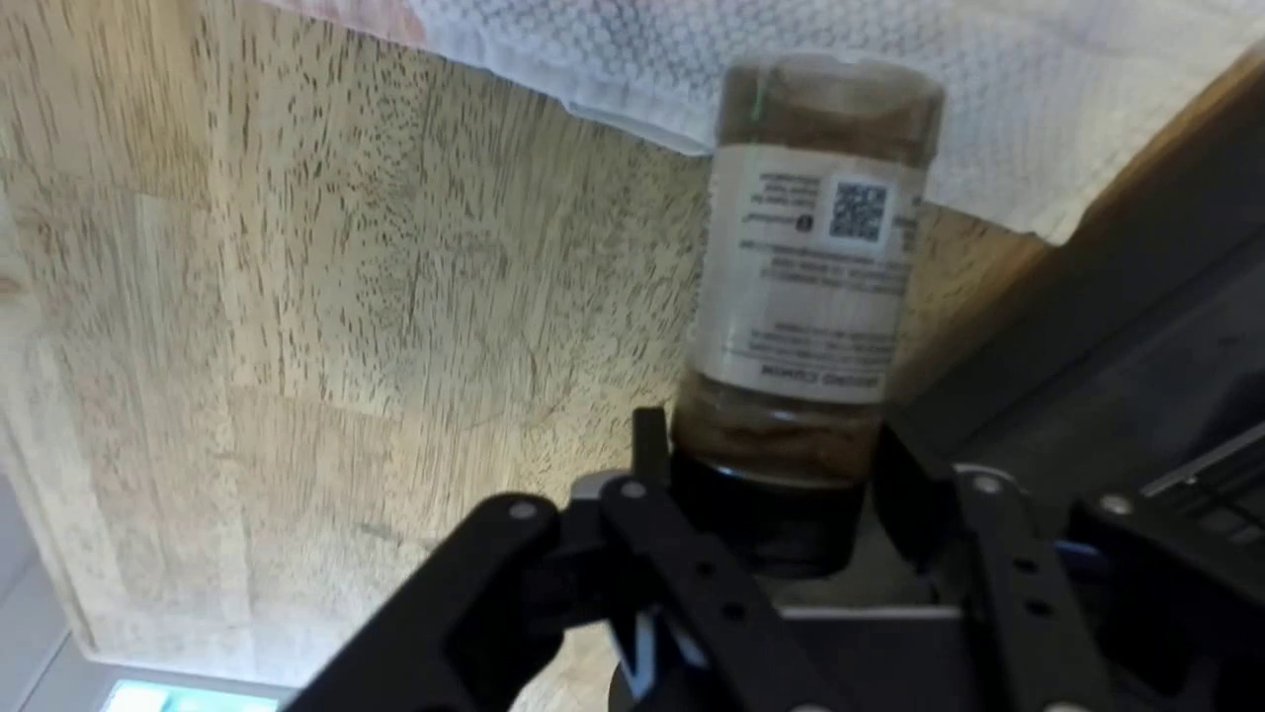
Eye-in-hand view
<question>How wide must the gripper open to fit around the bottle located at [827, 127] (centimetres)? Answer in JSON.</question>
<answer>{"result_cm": 3.8}</answer>
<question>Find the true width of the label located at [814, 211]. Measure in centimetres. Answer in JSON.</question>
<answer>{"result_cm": 3.8}</answer>
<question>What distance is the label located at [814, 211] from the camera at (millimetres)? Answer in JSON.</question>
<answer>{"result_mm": 129}</answer>
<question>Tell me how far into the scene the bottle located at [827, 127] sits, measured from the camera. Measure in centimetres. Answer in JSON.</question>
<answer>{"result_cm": 12.8}</answer>
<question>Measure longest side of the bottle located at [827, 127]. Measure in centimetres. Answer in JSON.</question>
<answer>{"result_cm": 9.3}</answer>
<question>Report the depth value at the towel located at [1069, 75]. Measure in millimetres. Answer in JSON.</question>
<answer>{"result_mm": 210}</answer>
